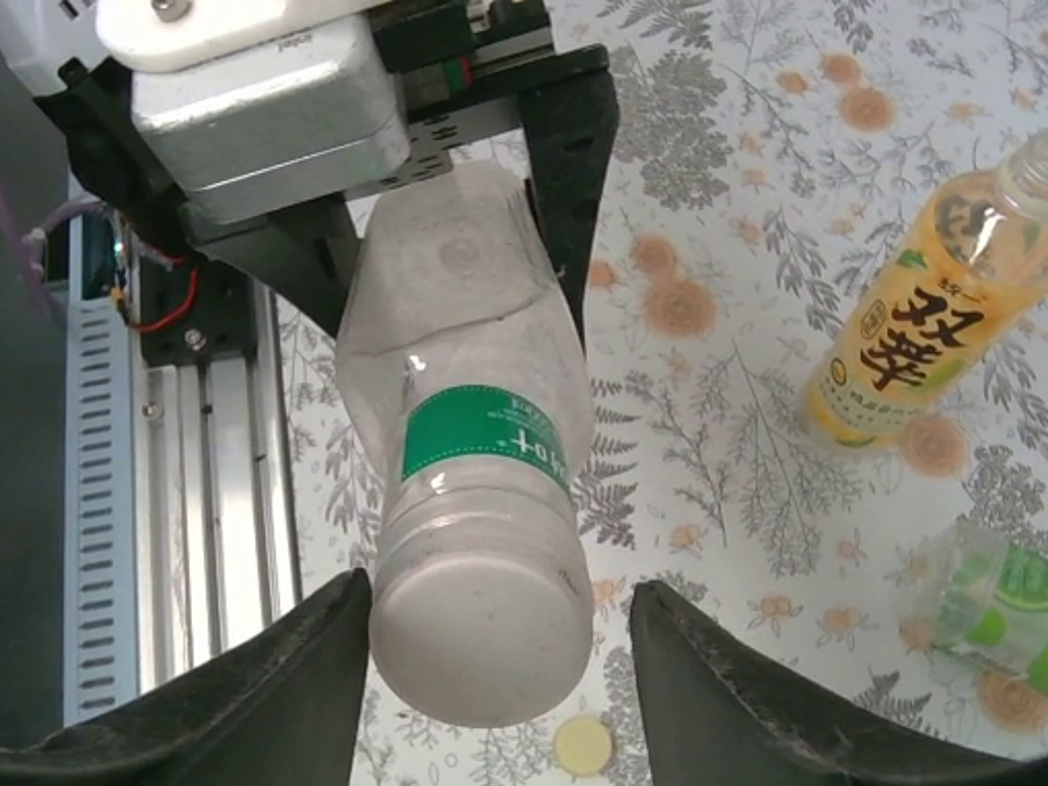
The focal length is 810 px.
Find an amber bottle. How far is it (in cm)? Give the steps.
Pixel: (937, 291)
Edge pixels: (906, 235), (1002, 334)
Size in the image = sqrt((1002 - 906)^2 + (334 - 235)^2) = 138 px
Physical size: about 6.0 cm
Distance from the camera = focal length * physical size / size in the image = 810 * 6.0 / 138 = 35.2 cm
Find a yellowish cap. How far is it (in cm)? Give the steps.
Pixel: (577, 739)
Edge pixels: (552, 745), (614, 745)
Size in the image = 614 - 552 = 62 px
Physical size: about 3.2 cm
Distance from the camera = focal length * physical size / size in the image = 810 * 3.2 / 62 = 41.8 cm
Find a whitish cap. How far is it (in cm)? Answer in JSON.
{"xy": [480, 626], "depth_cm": 13.8}
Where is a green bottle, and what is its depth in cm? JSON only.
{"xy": [1028, 618], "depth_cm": 38.8}
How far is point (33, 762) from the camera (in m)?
0.066
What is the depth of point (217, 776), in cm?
7.5
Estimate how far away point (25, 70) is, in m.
0.381
